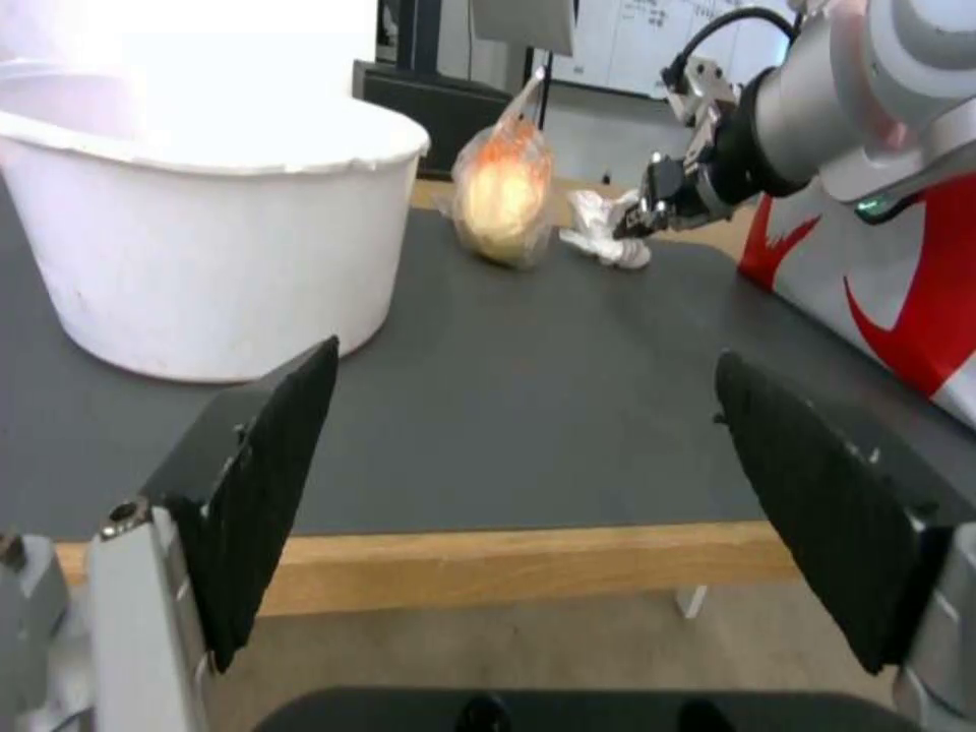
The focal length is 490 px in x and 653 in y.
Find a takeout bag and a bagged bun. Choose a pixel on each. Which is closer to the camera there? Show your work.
Takeout bag: pixel (896, 294), depth: about 37.9 cm
Bagged bun: pixel (503, 199), depth: about 43.7 cm
Compare the depths: 37.9 < 43.7
Closer: takeout bag
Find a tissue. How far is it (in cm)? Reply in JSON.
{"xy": [606, 228], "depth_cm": 50.6}
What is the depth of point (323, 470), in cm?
23.2
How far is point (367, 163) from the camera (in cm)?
24.1
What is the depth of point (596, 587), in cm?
24.8
